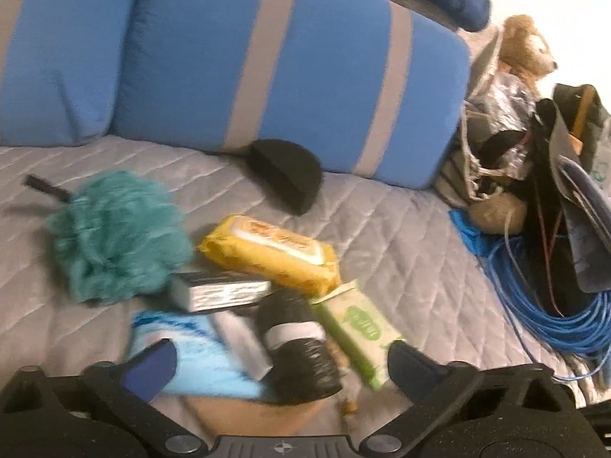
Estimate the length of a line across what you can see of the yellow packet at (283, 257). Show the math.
True size ~ 13.1 cm
Edge pixels: (210, 233), (339, 276)
Size in the image = sqrt((339 - 210)**2 + (276 - 233)**2) = 136 px
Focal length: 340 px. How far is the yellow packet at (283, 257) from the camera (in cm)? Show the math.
Distance from the camera = focal length * true size / size in the image = 340 * 13.1 / 136 = 32.8 cm
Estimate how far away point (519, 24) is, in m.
0.585
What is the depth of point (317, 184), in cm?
44.7
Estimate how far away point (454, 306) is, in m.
0.410
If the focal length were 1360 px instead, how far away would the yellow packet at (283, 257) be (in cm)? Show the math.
Distance from the camera = focal length * true size / size in the image = 1360 * 13.1 / 136 = 131.0 cm
